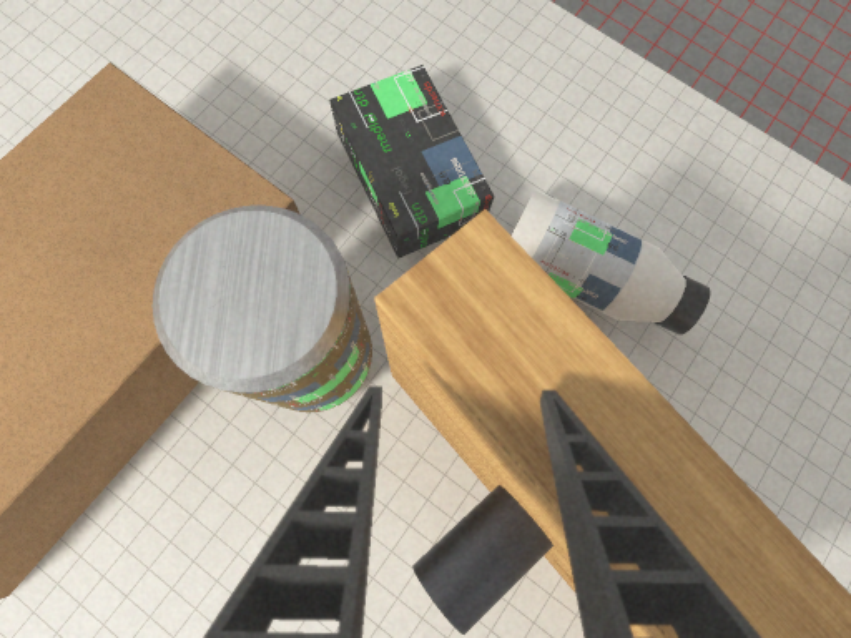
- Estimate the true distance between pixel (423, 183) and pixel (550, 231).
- 74 mm
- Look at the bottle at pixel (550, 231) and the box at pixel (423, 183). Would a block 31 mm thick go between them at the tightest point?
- no
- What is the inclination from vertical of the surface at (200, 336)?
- 90 degrees
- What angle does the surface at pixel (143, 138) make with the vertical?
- 90 degrees
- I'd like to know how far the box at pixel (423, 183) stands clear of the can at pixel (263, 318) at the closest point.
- 41 mm
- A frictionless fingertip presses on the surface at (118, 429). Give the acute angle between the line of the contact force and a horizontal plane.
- 0 degrees
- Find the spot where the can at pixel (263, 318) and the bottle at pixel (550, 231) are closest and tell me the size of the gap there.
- 81 mm
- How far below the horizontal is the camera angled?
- 76 degrees
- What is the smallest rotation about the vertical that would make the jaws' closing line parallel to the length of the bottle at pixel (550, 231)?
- 26 degrees
